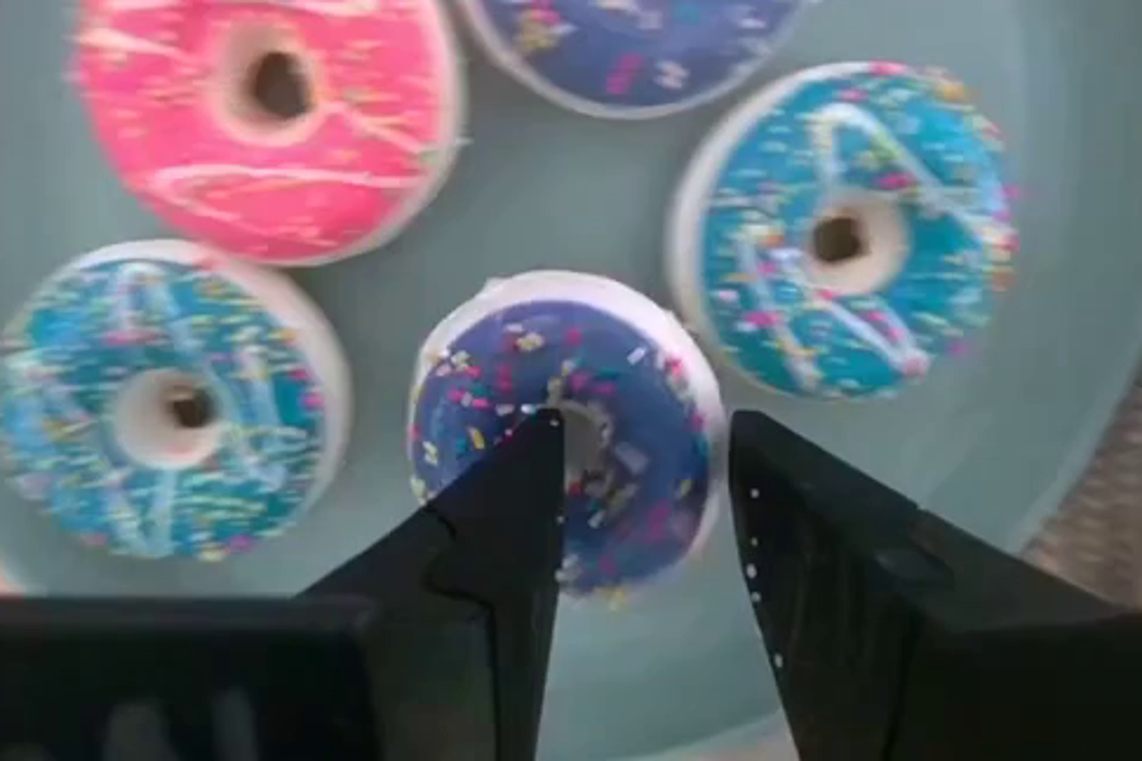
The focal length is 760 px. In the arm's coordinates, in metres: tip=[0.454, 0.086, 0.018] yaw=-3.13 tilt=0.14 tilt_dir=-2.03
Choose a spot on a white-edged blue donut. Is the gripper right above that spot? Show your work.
White-edged blue donut: at (628, 8)
Going straight down, the gripper lands at: (638, 466)
Error right in the picture ≈ -0.002 m
Error up in the picture ≈ 0.061 m
Picture right, in the arm's axes = (cos(yaw), sin(yaw)) = (cos(-3.13), sin(-3.13)) = (-1.000, -0.012)
Picture up, in the arm's axes = (-sin(yaw), cos(yaw)) = (0.012, -1.000)
Move = error right * picture right + error up * picture up = -0.002 * (-1.000, -0.012) + 0.061 * (0.012, -1.000) = (0.003, -0.061) m
Target = tip + move = (0.454, 0.086) + (0.003, -0.061) = (0.457, 0.025) m
Distance to move = sqrt(0.003^2 + (-0.061)^2) = 0.061 m
Lined up (within 0.02 m)? 0.061 >= 0.02, so no
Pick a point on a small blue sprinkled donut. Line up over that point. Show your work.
Small blue sprinkled donut: at (170, 374)
Going straight down, the gripper lands at: (638, 466)
Error right in the picture ≈ -0.065 m
Error up in the picture ≈ 0.014 m
Picture right, in the arm's axes = (cos(yaw), sin(yaw)) = (cos(-3.13), sin(-3.13)) = (-1.000, -0.012)
Picture up, in the arm's axes = (-sin(yaw), cos(yaw)) = (0.012, -1.000)
Move = error right * picture right + error up * picture up = -0.065 * (-1.000, -0.012) + 0.014 * (0.012, -1.000) = (0.065, -0.013) m
Target = tip + move = (0.454, 0.086) + (0.065, -0.013) = (0.519, 0.073) m
Distance to move = sqrt(0.065^2 + (-0.013)^2) = 0.066 m
Lined up before moving (within 0.02 m)? 0.066 >= 0.02, so no
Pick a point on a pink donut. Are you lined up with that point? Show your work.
Pink donut: at (269, 69)
Going straight down, the gripper lands at: (638, 466)
Error right in the picture ≈ -0.049 m
Error up in the picture ≈ 0.055 m
Picture right, in the arm's axes = (cos(yaw), sin(yaw)) = (cos(-3.13), sin(-3.13)) = (-1.000, -0.012)
Picture up, in the arm's axes = (-sin(yaw), cos(yaw)) = (0.012, -1.000)
Move = error right * picture right + error up * picture up = -0.049 * (-1.000, -0.012) + 0.055 * (0.012, -1.000) = (0.050, -0.054) m
Target = tip + move = (0.454, 0.086) + (0.050, -0.054) = (0.504, 0.032) m
Distance to move = sqrt(0.050^2 + (-0.054)^2) = 0.074 m
Lined up (within 0.02 m)? 0.074 >= 0.02, so no
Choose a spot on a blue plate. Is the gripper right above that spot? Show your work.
Blue plate: at (1030, 1)
Going straight down, the gripper lands at: (638, 466)
Error right in the picture ≈ 0.059 m
Error up in the picture ≈ 0.065 m
Picture right, in the arm's axes = (cos(yaw), sin(yaw)) = (cos(-3.13), sin(-3.13)) = (-1.000, -0.012)
Picture up, in the arm's axes = (-sin(yaw), cos(yaw)) = (0.012, -1.000)
Move = error right * picture right + error up * picture up = 0.059 * (-1.000, -0.012) + 0.065 * (0.012, -1.000) = (-0.058, -0.066) m
Target = tip + move = (0.454, 0.086) + (-0.058, -0.066) = (0.396, 0.020) m
Distance to move = sqrt((-0.058)^2 + (-0.066)^2) = 0.088 m
Lined up (within 0.02 m)? 0.088 >= 0.02, so no
